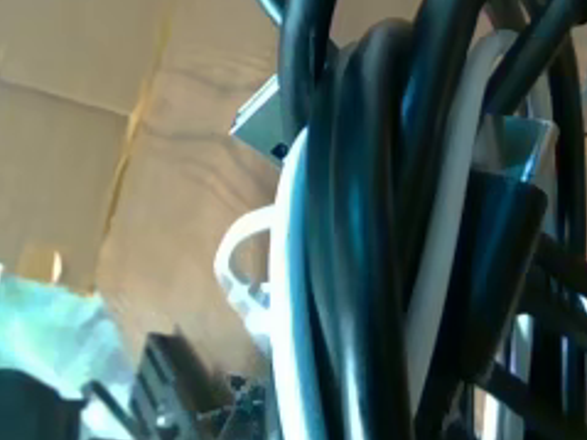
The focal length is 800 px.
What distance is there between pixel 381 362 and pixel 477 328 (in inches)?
0.74

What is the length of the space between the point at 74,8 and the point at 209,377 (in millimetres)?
525

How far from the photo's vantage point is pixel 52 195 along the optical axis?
907mm

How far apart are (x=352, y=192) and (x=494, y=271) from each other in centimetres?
2.0

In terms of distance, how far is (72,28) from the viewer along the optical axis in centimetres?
88.9

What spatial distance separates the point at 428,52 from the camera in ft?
0.268

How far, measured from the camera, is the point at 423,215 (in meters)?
0.077

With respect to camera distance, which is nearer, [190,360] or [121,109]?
[190,360]

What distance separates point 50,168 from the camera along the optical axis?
0.902 m

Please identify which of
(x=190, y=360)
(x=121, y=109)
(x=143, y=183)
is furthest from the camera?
(x=121, y=109)

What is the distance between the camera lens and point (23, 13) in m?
0.870

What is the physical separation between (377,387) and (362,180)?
0.060 feet

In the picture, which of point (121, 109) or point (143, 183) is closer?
point (143, 183)

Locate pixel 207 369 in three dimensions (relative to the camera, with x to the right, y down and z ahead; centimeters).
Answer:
(-5.7, 9.9, 54.3)

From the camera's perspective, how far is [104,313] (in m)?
0.906

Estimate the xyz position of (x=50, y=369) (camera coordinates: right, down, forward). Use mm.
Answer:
(-287, 176, 969)

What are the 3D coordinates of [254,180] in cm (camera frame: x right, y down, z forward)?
(-2.6, -2.7, 54.0)

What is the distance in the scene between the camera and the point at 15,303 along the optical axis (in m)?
0.943

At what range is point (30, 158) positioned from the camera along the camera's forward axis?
2.927 feet

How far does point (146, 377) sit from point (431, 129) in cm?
53.8

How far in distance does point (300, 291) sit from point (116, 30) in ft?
2.908

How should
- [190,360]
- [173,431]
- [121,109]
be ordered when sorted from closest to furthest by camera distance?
1. [173,431]
2. [190,360]
3. [121,109]
